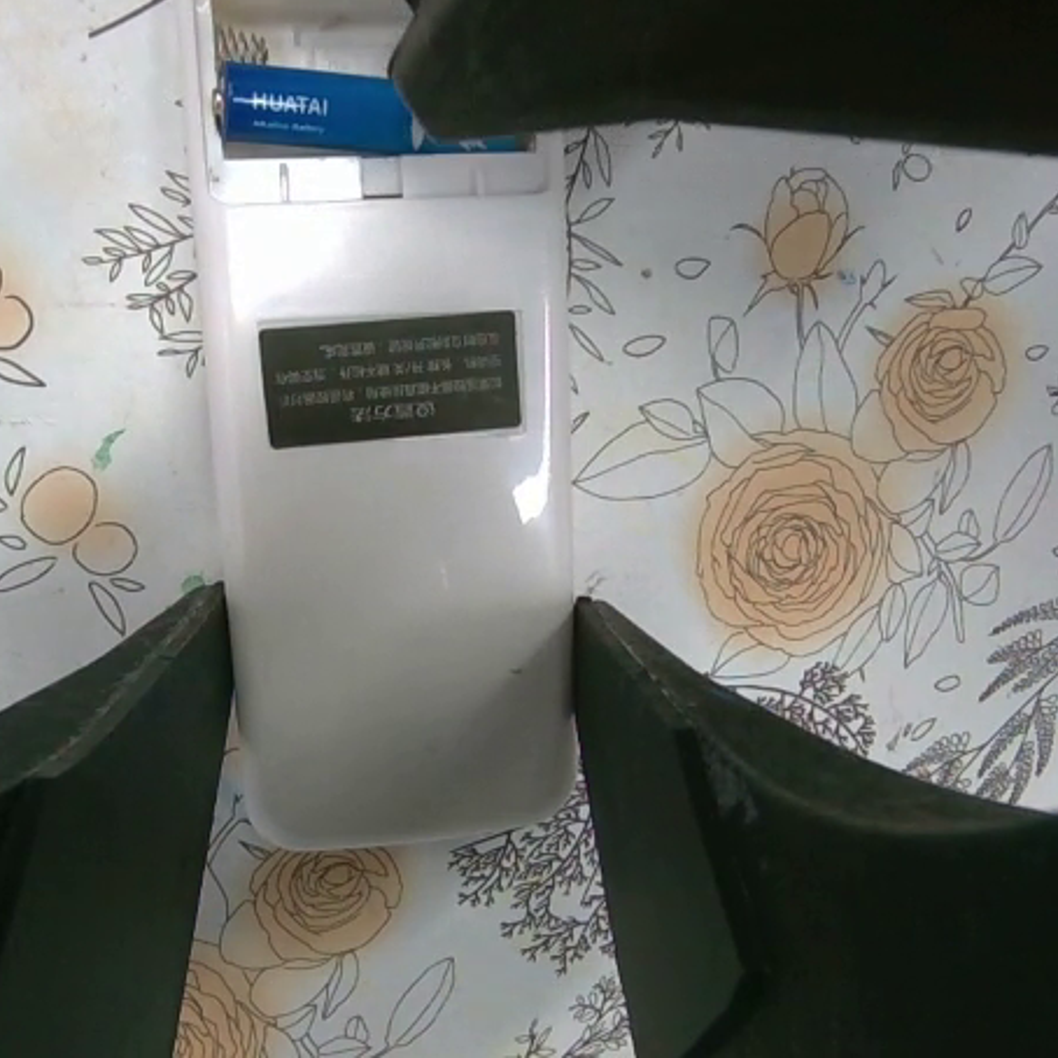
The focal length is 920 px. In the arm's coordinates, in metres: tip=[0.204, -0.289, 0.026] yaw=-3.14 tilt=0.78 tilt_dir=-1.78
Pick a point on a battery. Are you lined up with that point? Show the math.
Battery: pixel (299, 108)
Spot straight below the gripper: (404, 617)
Error right in the picture ≈ -0.018 m
Error up in the picture ≈ 0.075 m
Picture right, in the arm's axes = (cos(yaw), sin(yaw)) = (cos(-3.14), sin(-3.14)) = (-1.000, -0.002)
Picture up, in the arm's axes = (-sin(yaw), cos(yaw)) = (0.002, -1.000)
Move = error right × picture right + error up × picture up = -0.018 × (-1.000, -0.002) + 0.075 × (0.002, -1.000) = (0.018, -0.075) m
Goal = tip + move = (0.204, -0.289) + (0.018, -0.075) = (0.222, -0.364) m
Distance to move = √(0.018² + (-0.075)²) = 0.077 m
Lined up (within 0.02 m)? 0.077 ≥ 0.02, so no
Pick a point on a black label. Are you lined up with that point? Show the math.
Black label: pixel (422, 376)
Spot straight below the gripper: (404, 617)
Error right in the picture ≈ 0.000 m
Error up in the picture ≈ 0.038 m
Picture right, in the arm's axes = (cos(yaw), sin(yaw)) = (cos(-3.14), sin(-3.14)) = (-1.000, -0.002)
Picture up, in the arm's axes = (-sin(yaw), cos(yaw)) = (0.002, -1.000)
Move = error right × picture right + error up × picture up = 0.000 × (-1.000, -0.002) + 0.038 × (0.002, -1.000) = (0.000, -0.038) m
Goal = tip + move = (0.204, -0.289) + (0.000, -0.038) = (0.204, -0.327) m
Distance to move = √(0.000² + (-0.038)²) = 0.038 m
Lined up (within 0.02 m)? 0.038 ≥ 0.02, so no
